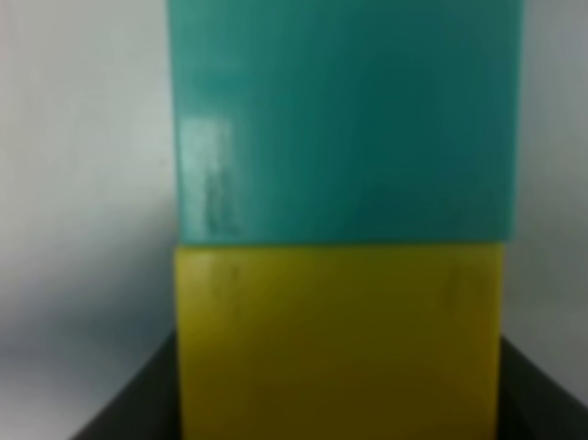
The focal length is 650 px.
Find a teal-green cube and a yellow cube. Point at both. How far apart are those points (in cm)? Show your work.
Teal-green cube: at (347, 83), depth ≈ 8.3 cm
Yellow cube: at (339, 344), depth ≈ 8.8 cm
Offset across the image ≈ 3.4 cm
Depth offset = 8.8 − 8.3 = 0.5 cm
Total distance = √(offset across the image² + depth offset²) = √(3.4² + 0.5²) = 3.4 cm
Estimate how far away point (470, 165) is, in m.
0.085
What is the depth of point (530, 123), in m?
0.116
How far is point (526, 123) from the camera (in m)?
0.116
